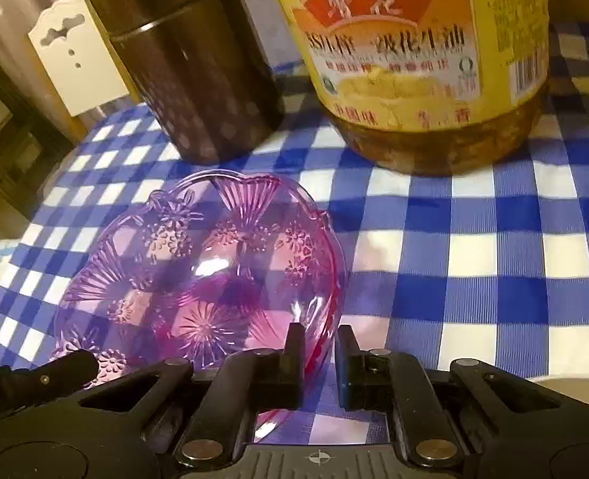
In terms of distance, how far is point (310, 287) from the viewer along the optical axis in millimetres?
229

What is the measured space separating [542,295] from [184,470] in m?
0.19

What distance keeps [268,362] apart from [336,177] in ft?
0.66

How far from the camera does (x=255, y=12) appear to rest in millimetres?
1159

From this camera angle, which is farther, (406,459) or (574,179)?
(574,179)

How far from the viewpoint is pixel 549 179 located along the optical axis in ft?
0.70

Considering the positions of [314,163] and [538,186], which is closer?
[538,186]

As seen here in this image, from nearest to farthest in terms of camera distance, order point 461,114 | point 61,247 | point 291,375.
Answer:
point 291,375 < point 461,114 < point 61,247

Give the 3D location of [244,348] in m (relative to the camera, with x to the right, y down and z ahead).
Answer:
(-0.029, 0.062, 0.221)

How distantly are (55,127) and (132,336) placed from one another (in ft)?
6.94

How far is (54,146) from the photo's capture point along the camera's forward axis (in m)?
1.89

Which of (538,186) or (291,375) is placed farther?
(538,186)

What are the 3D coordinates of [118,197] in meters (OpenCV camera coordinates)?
(-0.174, -0.041, 0.366)

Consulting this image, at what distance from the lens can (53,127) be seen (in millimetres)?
1851

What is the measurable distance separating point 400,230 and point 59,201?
38.7 centimetres

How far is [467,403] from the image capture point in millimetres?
72

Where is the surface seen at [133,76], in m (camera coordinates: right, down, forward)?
(-0.138, -0.137, 0.299)

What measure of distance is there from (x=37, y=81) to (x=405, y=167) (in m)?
2.01

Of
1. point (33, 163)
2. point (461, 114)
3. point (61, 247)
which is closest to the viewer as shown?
point (461, 114)

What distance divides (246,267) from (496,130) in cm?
17.8

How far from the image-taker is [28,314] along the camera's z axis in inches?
12.15

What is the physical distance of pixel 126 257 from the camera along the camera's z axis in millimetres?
301

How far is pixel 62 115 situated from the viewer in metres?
1.74
